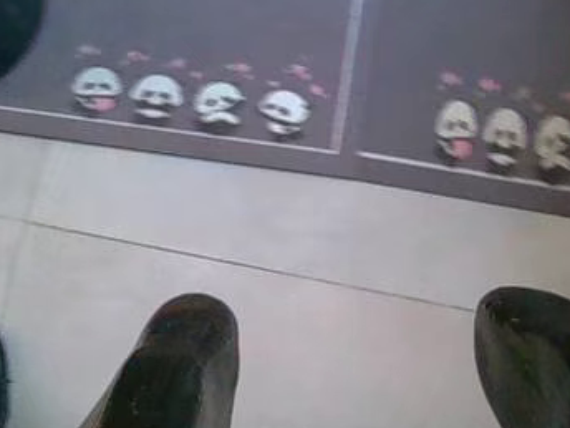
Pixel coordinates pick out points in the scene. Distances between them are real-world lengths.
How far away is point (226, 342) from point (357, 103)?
606 millimetres

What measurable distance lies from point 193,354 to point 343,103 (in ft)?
2.03

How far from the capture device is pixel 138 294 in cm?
65.0

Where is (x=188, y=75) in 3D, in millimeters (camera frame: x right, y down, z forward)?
(-99, -139, 693)

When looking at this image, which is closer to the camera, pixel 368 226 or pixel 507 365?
pixel 507 365

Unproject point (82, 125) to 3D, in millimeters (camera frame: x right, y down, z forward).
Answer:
(-206, -89, 689)

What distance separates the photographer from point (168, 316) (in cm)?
8.6

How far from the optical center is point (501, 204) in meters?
0.65

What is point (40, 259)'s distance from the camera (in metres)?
0.66

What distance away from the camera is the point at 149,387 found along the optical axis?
6.7cm

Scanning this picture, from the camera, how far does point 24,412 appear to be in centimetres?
63.0

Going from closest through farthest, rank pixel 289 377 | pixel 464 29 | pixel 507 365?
1. pixel 507 365
2. pixel 289 377
3. pixel 464 29

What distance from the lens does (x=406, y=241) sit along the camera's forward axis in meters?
0.65

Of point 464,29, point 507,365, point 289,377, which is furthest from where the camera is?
point 464,29

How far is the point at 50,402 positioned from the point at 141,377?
24.49 inches

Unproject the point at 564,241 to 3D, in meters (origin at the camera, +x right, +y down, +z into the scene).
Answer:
(0.267, 0.027, 0.638)

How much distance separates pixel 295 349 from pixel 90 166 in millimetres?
276

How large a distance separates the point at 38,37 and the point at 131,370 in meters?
0.71

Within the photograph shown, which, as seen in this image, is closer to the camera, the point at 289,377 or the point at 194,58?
the point at 289,377

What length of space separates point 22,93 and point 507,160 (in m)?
0.49

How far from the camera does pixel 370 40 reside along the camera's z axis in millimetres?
689

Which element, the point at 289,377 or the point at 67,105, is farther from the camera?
the point at 67,105

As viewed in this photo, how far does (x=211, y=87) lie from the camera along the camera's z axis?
688 mm
